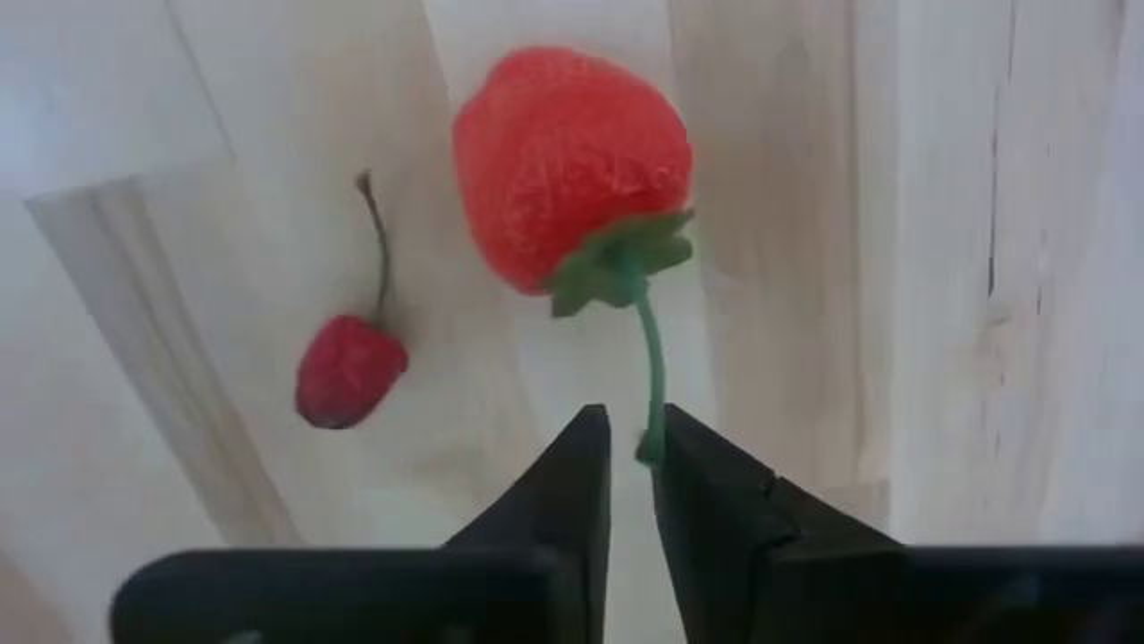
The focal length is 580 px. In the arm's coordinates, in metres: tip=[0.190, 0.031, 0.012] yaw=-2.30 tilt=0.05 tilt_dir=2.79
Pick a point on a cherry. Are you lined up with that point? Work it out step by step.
Cherry: pixel (351, 367)
Where the gripper would land: (618, 363)
Offset right in the image ≈ -0.054 m
Offset up in the image ≈ 0.007 m
Image right, in the arm's axes = (cos(yaw), sin(yaw)) = (cos(-2.30), sin(-2.30)) = (-0.666, -0.746)
Image up, in the arm's axes = (-sin(yaw), cos(yaw)) = (0.746, -0.666)
Move = offset right * image right + offset up * image up = -0.054 * (-0.666, -0.746) + 0.007 * (0.746, -0.666) = (0.041, 0.036) m
Target = tip + move = (0.190, 0.031) + (0.041, 0.036) = (0.231, 0.067) m
Distance to move = sqrt(0.041^2 + 0.036^2) = 0.055 m
Lined up (within 0.02 m)? 0.055 >= 0.02, so no
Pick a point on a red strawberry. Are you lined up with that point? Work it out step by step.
Red strawberry: pixel (569, 165)
Where the gripper would land: (618, 363)
Offset right in the image ≈ -0.011 m
Offset up in the image ≈ 0.049 m
Image right, in the arm's axes = (cos(yaw), sin(yaw)) = (cos(-2.30), sin(-2.30)) = (-0.666, -0.746)
Image up, in the arm's axes = (-sin(yaw), cos(yaw)) = (0.746, -0.666)
Move = offset right * image right + offset up * image up = -0.011 * (-0.666, -0.746) + 0.049 * (0.746, -0.666) = (0.044, -0.024) m
Target = tip + move = (0.190, 0.031) + (0.044, -0.024) = (0.234, 0.007) m
Distance to move = sqrt(0.044^2 + (-0.024)^2) = 0.050 m
Lined up (within 0.02 m)? 0.050 >= 0.02, so no
